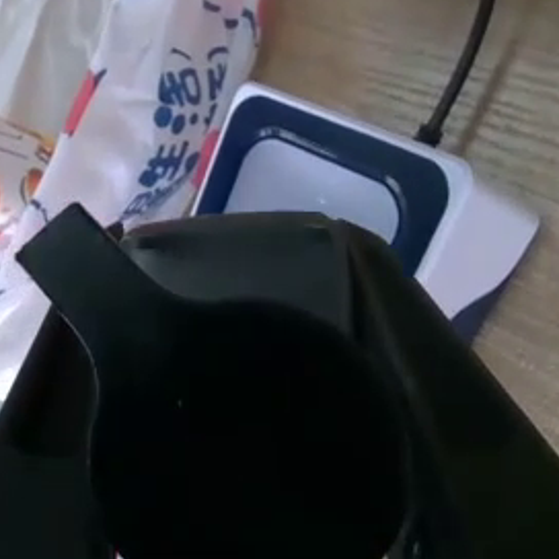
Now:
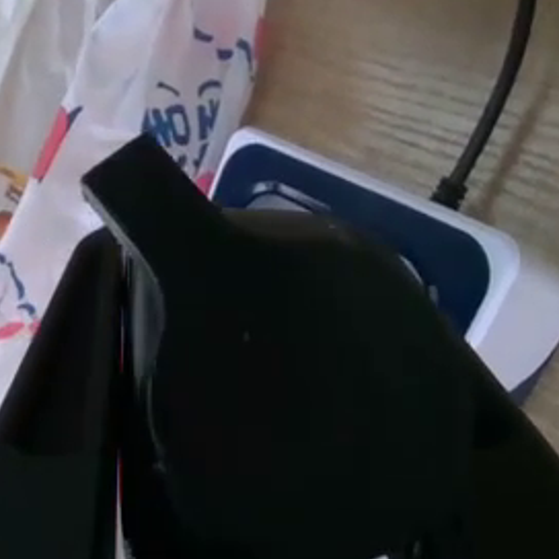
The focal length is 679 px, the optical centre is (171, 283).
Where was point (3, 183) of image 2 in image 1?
[33, 144]
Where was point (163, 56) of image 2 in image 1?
[176, 25]
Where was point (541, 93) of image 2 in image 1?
[508, 50]
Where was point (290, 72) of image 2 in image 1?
[291, 39]
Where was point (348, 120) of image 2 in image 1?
[342, 79]
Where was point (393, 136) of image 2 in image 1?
[381, 92]
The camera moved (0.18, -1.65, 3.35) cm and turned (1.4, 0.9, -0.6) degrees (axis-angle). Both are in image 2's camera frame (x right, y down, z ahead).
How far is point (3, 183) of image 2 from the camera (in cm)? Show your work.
Same point in image 1: (33, 144)
Lens distortion: small
With the camera's turn undone = (33, 144) rotated by (-1.4, -0.9, 0.6) degrees = (24, 159)
Disparity in y = 159 - 183 = -24 px
Pixels from centre = 159 - 283 = -124 px
Depth = (focal length * move down - pixels from centre * move ahead) / disparity = (679 * (-1.65) - (-124) * 3.35) / (-24) = (-1120.35 - (-415.4)) / (-24) = -704.95 / (-24) = 29.4 cm
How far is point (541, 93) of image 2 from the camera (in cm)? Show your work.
Same point in image 1: (508, 50)
Lens distortion: small
With the camera's turn undone = (508, 50) rotated by (-1.4, -0.9, 0.6) degrees = (494, 74)
Disparity in x = 494 - 541 = -47 px
Pixels from centre = 494 - 171 = 323 px
Depth = (focal length * move right - pixels from centre * move ahead) / disparity = (679 * 0.18 - 323 * 3.35) / (-47) = (122.22 - 1082.05) / (-47) = -959.83 / (-47) = 20.4 cm
